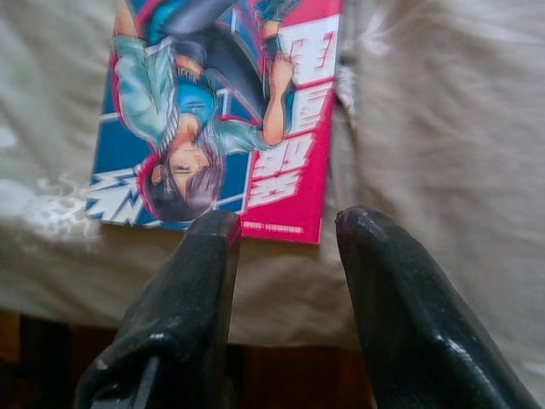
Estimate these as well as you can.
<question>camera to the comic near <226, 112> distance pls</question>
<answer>That's 218 millimetres.</answer>
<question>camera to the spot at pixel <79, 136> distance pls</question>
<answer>That's 223 millimetres.</answer>
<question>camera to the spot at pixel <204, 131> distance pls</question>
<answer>That's 217 millimetres.</answer>
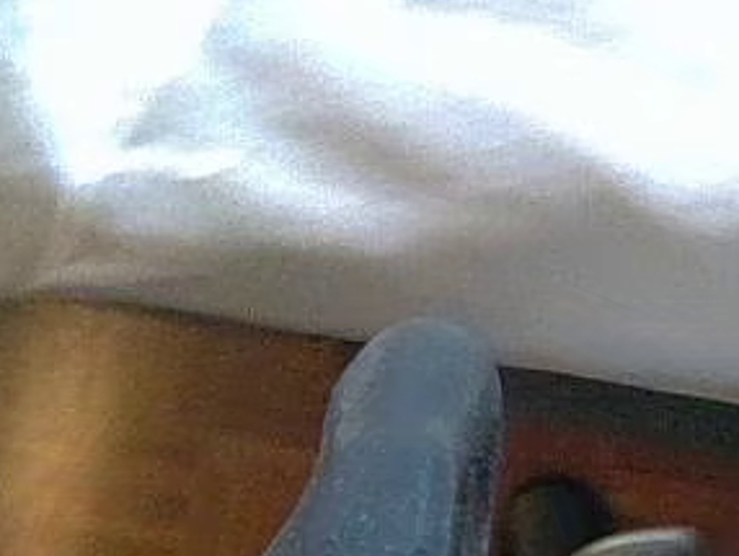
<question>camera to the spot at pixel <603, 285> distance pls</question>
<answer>That's 199 millimetres.</answer>
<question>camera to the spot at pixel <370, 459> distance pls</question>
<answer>That's 72 millimetres.</answer>
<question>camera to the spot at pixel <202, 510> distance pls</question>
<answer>That's 700 millimetres.</answer>
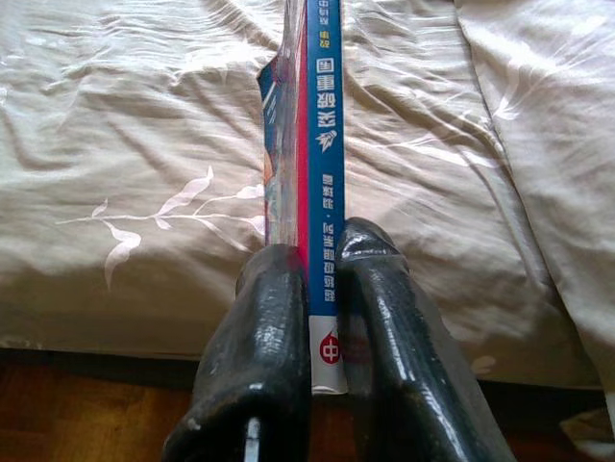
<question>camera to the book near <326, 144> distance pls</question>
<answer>That's 93 millimetres.</answer>
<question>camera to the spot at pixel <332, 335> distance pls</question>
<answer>That's 85 millimetres.</answer>
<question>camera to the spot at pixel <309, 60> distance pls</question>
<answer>That's 97 millimetres.</answer>
